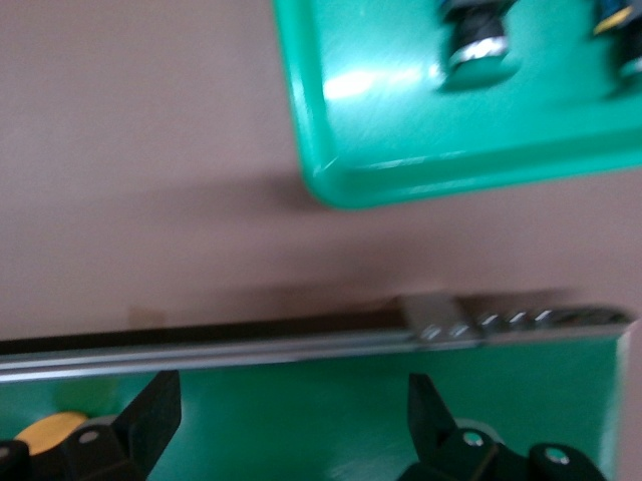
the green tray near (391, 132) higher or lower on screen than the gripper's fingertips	higher
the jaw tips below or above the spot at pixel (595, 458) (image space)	above
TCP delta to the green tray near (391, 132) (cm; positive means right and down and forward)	(5, -12, 9)
